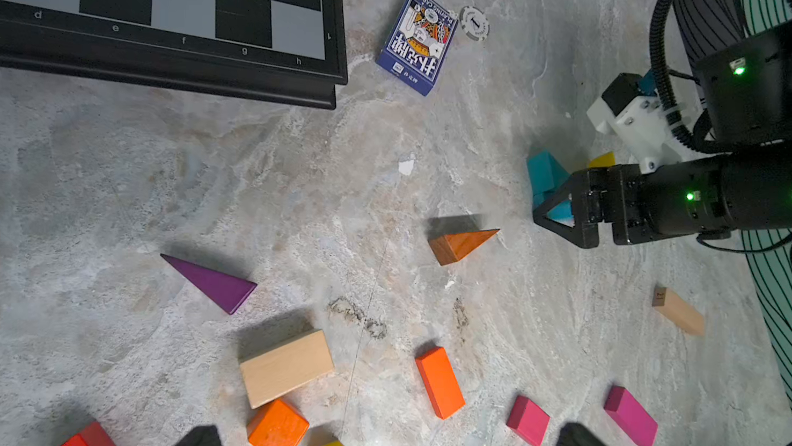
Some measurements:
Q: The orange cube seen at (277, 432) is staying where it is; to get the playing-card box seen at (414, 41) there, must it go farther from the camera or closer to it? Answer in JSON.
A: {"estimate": "closer"}
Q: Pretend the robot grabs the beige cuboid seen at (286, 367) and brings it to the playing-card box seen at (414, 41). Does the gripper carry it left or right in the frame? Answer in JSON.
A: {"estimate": "right"}
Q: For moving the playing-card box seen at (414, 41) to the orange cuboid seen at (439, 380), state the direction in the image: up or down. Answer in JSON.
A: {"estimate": "down"}
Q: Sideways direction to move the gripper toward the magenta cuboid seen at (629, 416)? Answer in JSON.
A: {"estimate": "right"}
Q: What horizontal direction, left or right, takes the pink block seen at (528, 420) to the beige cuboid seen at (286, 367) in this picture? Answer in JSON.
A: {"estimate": "left"}
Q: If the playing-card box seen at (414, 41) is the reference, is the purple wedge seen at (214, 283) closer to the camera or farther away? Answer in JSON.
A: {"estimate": "closer"}
